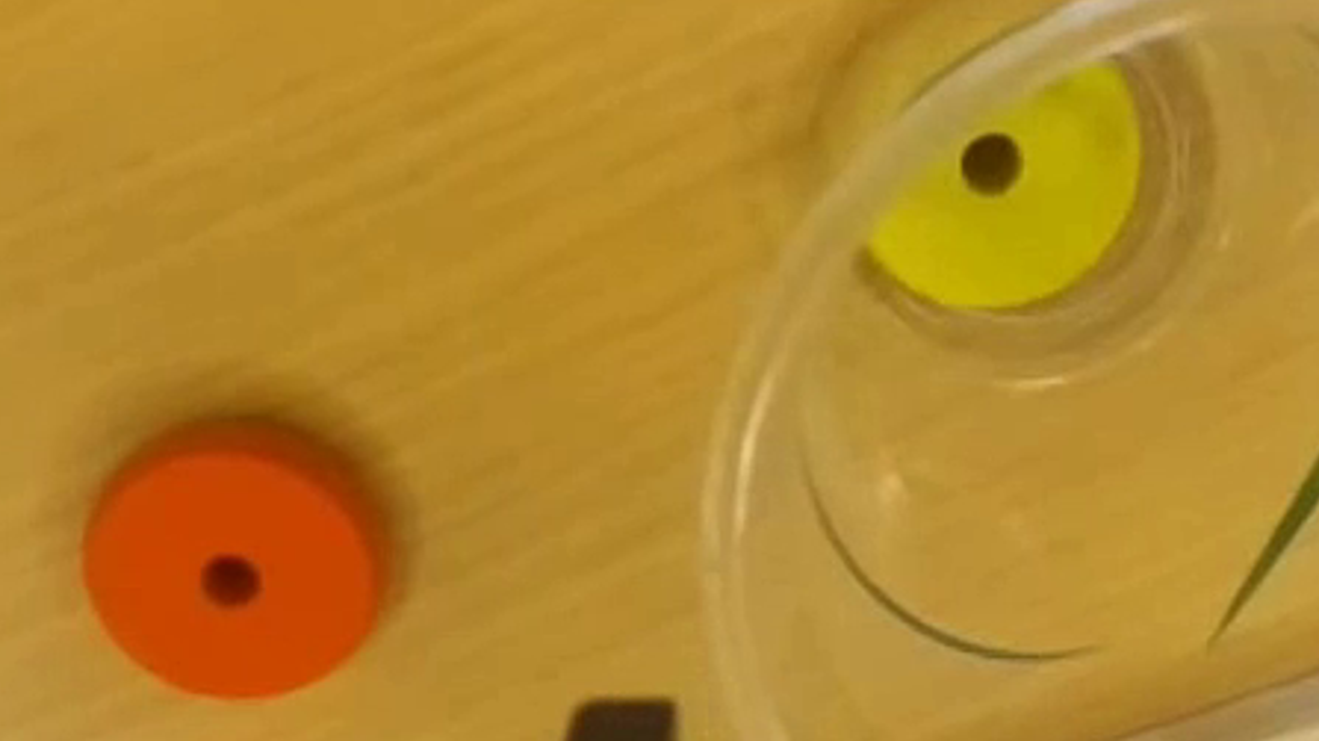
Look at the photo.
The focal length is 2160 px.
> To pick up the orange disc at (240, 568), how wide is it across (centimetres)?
I'd put it at 3.7 cm.
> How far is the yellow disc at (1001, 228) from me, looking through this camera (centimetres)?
The camera is 26.5 cm from the yellow disc at (1001, 228).
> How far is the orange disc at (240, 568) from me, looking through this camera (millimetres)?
Maybe 279 mm.
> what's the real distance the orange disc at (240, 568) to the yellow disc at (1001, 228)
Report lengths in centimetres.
About 10.7 cm apart.
